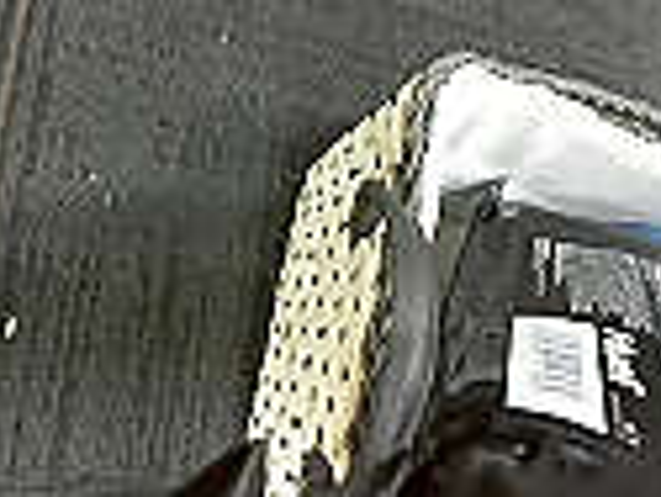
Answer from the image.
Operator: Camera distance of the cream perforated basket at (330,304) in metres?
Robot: 0.233 meters
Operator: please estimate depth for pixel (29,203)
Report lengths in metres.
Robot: 0.299 meters
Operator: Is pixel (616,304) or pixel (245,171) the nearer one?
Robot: pixel (616,304)
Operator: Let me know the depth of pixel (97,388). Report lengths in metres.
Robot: 0.295 meters
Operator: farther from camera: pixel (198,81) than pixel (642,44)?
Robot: no
